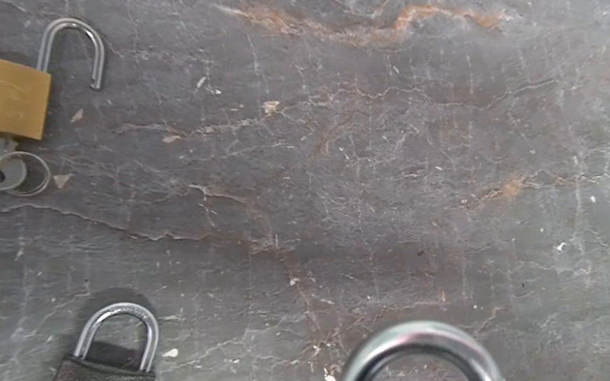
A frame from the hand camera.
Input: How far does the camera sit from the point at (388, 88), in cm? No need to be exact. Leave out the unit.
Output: 26
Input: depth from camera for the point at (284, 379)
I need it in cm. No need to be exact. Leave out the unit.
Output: 22
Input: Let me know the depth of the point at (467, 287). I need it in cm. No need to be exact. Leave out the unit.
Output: 26
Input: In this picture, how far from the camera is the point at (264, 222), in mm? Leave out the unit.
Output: 228
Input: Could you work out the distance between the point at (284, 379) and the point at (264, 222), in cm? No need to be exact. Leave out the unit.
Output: 7
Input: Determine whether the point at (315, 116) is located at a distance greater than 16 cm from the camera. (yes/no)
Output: Yes.
